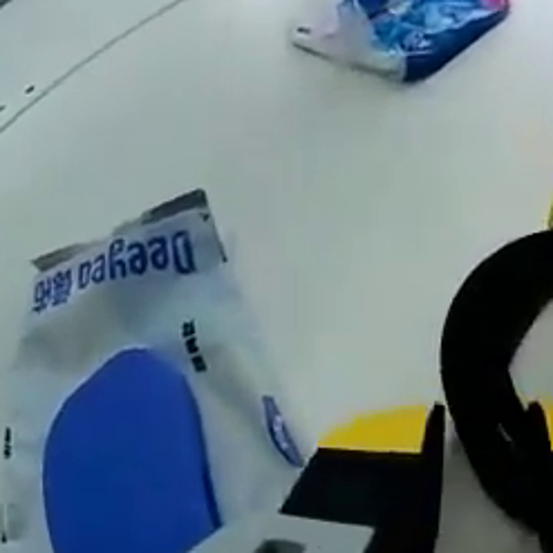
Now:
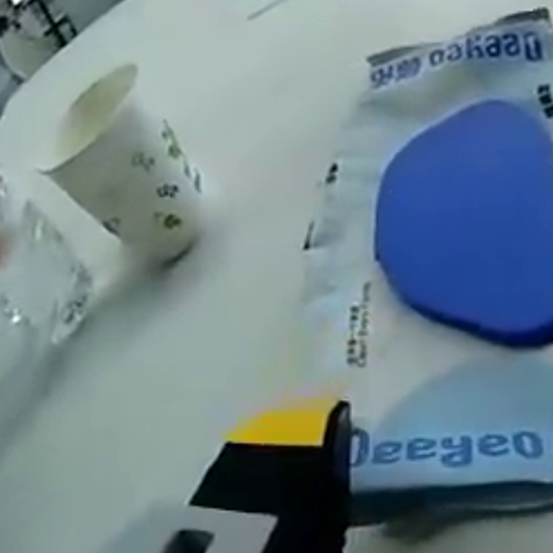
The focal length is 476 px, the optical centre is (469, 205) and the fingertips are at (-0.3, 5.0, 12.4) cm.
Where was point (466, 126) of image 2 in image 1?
[113, 386]
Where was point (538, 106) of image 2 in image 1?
[185, 355]
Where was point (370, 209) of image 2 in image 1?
[40, 499]
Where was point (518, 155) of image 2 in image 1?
[163, 435]
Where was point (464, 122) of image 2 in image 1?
[110, 380]
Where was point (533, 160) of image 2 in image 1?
[179, 442]
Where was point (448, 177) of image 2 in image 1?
[103, 466]
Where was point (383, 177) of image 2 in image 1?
[45, 458]
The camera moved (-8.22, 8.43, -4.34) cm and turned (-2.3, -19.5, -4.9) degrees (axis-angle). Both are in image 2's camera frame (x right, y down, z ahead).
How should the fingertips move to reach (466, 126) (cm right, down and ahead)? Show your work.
Match in image 1: (113, 386)
Lens distortion: too large to triangulate
Depth ≈ 20.3 cm
Right of the camera = (x - centre x) · depth / focal length = (466 - 469) · 20.3 / 476 = -0.1 cm
Down from the camera = (y - centre y) · depth / focal length = (126 - 205) · 20.3 / 476 = -3.4 cm
From the fingertips = (right, down, depth) - fingertips = (-0.1, -3.4, 20.3) - (-0.3, 5.0, 12.4) = (0.2, -8.4, 7.9) cm
Would closing now pinch that exact spot? no
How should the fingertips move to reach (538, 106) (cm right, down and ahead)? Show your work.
Match in image 1: (185, 355)
Lens distortion: too large to triangulate
Depth ≈ 20.8 cm
Right of the camera = (x - centre x) · depth / focal length = (538 - 469) · 20.8 / 476 = 3.0 cm
Down from the camera = (y - centre y) · depth / focal length = (106 - 205) · 20.8 / 476 = -4.3 cm
From the fingertips = (right, down, depth) - fingertips = (3.0, -4.3, 20.8) - (-0.3, 5.0, 12.4) = (3.3, -9.3, 8.4) cm
Would closing now pinch that exact spot? no
